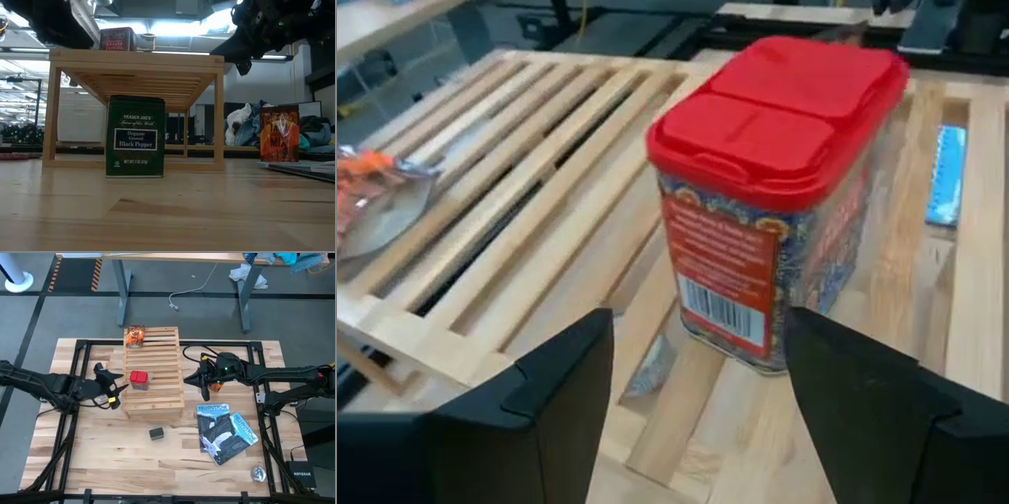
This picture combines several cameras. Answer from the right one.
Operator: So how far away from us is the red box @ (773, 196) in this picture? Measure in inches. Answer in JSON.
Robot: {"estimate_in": 4.2}
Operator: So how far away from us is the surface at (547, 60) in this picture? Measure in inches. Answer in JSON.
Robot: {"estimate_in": 14.3}
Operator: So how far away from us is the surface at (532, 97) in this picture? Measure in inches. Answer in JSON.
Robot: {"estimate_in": 12.5}
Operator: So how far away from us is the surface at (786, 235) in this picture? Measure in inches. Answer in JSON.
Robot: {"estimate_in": 4.5}
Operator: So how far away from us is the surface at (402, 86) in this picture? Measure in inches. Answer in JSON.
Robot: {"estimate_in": 97.7}
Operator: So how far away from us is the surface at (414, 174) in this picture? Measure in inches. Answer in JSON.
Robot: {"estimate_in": 9.4}
